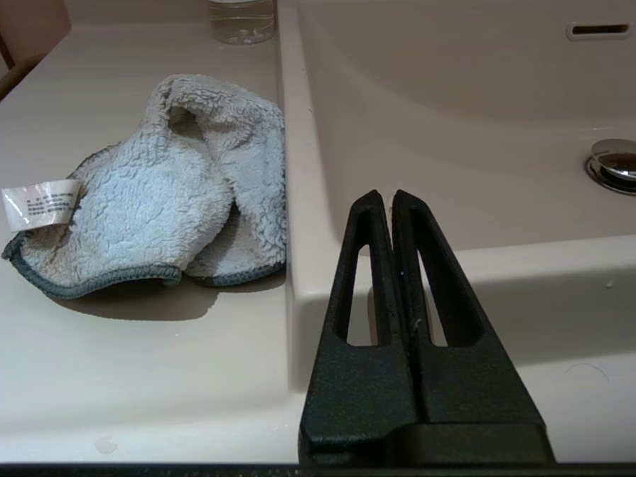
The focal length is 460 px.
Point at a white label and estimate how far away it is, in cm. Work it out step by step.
Location: (41, 202)
Edge pixels: (6, 211), (76, 200)
Span in pixels = √((76 - 6)² + (211 - 200)²) = 71 px
True span ≈ 3.0 cm
Distance from the camera = focal length · true span / span in pixels = 460 · 3.0 / 71 = 19.4 cm
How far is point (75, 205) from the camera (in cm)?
20.7
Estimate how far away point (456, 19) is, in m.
0.421
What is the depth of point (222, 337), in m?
0.206
